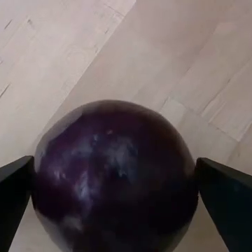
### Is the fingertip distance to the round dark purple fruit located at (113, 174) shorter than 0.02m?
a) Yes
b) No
b

